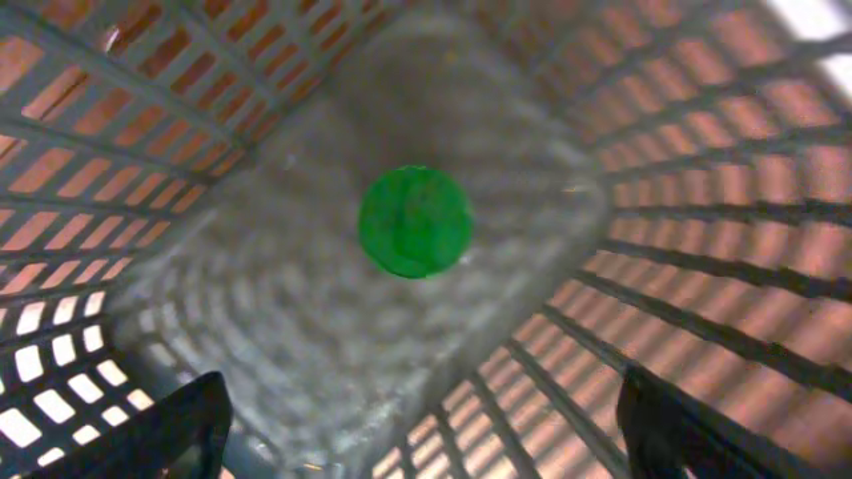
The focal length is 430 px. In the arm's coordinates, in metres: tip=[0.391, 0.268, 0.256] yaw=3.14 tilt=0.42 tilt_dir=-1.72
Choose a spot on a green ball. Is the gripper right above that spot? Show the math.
Green ball: pixel (416, 221)
Going straight down, the gripper lands at: (405, 273)
Error right in the picture ≈ 0.005 m
Error up in the picture ≈ 0.039 m
Picture right, in the arm's axes = (cos(yaw), sin(yaw)) = (cos(3.14), sin(3.14)) = (-1.000, 0.002)
Picture up, in the arm's axes = (-sin(yaw), cos(yaw)) = (-0.002, -1.000)
Move = error right × picture right + error up × picture up = 0.005 × (-1.000, 0.002) + 0.039 × (-0.002, -1.000) = (-0.005, -0.039) m
New position = tip + move = (0.391, 0.268) + (-0.005, -0.039) = (0.386, 0.229) m
Distance to move = √((-0.005)² + (-0.039)²) = 0.039 m
Lined up (within 0.02 m)? 0.039 ≥ 0.02, so no
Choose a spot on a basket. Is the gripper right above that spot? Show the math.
Basket: pixel (692, 200)
Going straight down, the gripper lands at: (405, 273)
Error right in the picture ≈ 0.169 m
Error up in the picture ≈ 0.053 m
Picture right, in the arm's axes = (cos(yaw), sin(yaw)) = (cos(3.14), sin(3.14)) = (-1.000, 0.002)
Picture up, in the arm's axes = (-sin(yaw), cos(yaw)) = (-0.002, -1.000)
Move = error right × picture right + error up × picture up = 0.169 × (-1.000, 0.002) + 0.053 × (-0.002, -1.000) = (-0.169, -0.053) m
New position = tip + move = (0.391, 0.268) + (-0.169, -0.053) = (0.222, 0.215) m
Distance to move = √((-0.169)² + (-0.053)²) = 0.177 m
Lined up (within 0.02 m)? 0.177 ≥ 0.02, so no
